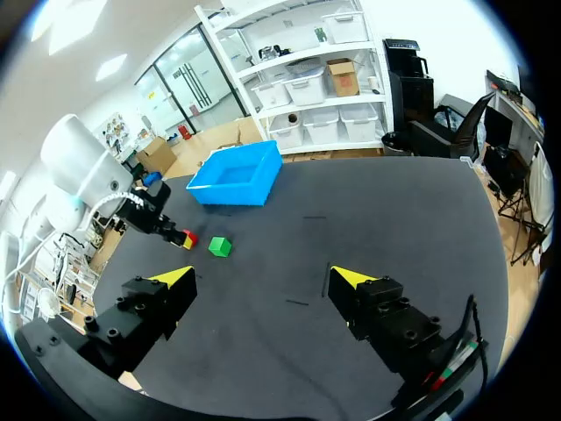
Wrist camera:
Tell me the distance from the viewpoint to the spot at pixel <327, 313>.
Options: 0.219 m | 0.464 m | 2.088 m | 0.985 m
0.219 m

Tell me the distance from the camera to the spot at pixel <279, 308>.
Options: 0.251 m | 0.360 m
0.251 m

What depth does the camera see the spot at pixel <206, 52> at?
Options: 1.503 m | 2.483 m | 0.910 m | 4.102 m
2.483 m

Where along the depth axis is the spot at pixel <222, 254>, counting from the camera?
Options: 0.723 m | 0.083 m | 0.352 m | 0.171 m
0.352 m

